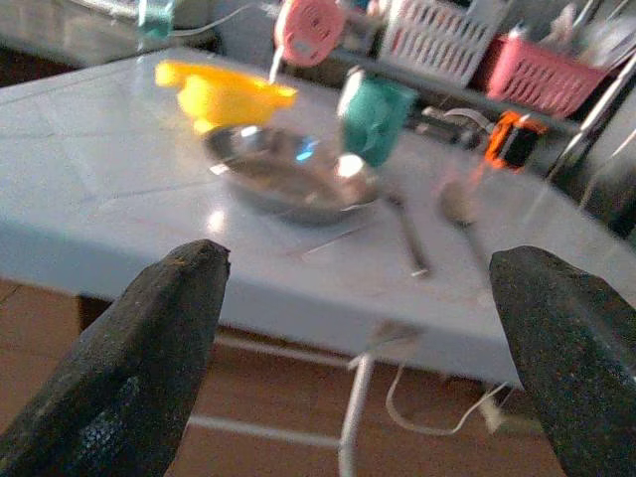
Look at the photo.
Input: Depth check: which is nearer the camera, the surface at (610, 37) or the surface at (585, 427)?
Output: The surface at (585, 427)
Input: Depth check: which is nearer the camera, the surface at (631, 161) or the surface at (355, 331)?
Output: The surface at (355, 331)
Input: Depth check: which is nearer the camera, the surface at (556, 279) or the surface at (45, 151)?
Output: The surface at (556, 279)
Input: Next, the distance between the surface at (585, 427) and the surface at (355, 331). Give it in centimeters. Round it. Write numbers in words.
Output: Twenty centimetres
